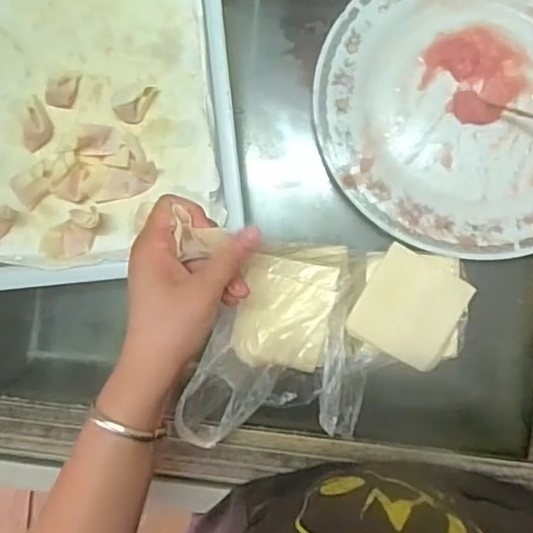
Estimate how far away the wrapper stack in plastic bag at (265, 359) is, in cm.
44.5
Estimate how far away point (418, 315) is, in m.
0.419
